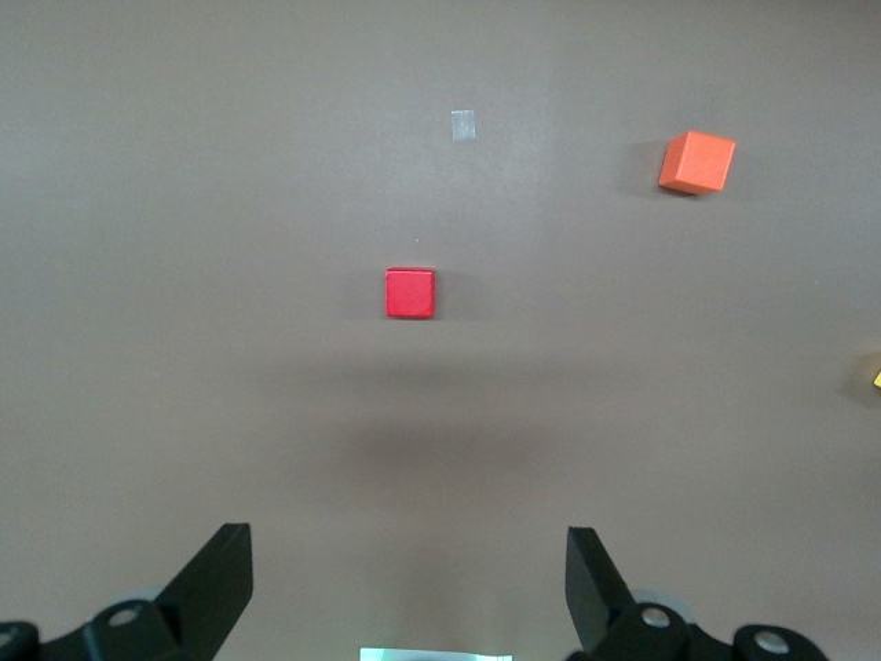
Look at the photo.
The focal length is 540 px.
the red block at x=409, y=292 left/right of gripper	Left
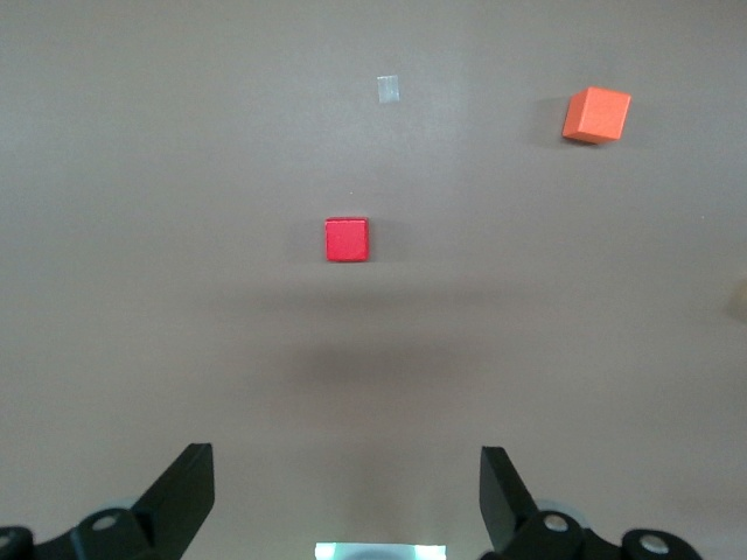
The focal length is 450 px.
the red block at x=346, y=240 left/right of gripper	Left
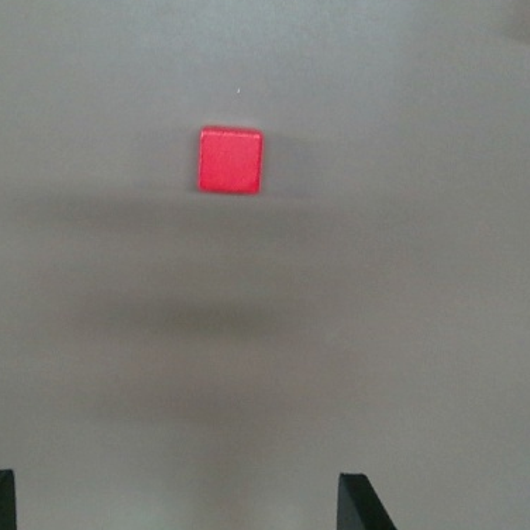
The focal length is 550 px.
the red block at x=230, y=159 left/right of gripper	Right
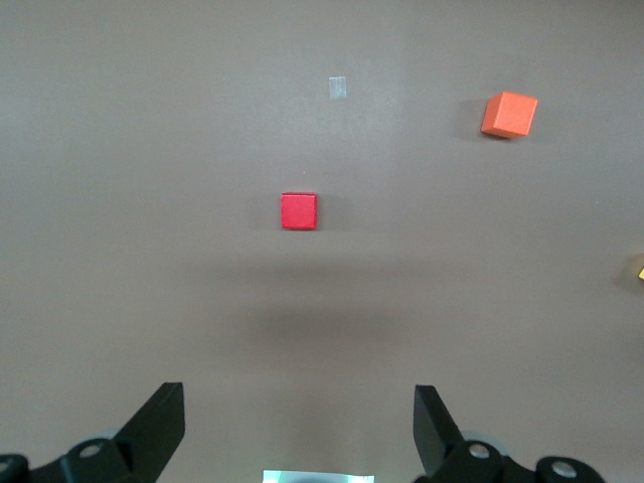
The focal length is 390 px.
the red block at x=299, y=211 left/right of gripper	Left
